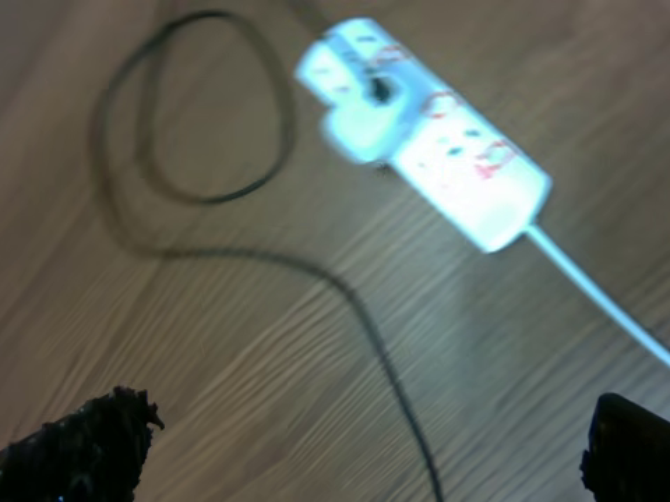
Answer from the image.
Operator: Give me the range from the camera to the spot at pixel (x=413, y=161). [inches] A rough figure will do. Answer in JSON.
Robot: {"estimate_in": 13}
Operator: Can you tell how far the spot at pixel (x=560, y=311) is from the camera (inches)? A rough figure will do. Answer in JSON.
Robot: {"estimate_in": 12}
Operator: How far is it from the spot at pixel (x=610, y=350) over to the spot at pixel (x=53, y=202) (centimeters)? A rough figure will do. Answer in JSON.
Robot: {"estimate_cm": 52}
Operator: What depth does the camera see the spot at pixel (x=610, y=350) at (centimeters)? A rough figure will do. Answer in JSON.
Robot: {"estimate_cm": 30}
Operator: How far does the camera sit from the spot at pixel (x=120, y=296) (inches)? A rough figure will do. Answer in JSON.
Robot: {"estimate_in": 18}
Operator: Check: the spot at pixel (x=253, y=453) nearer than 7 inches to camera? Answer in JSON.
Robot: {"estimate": false}
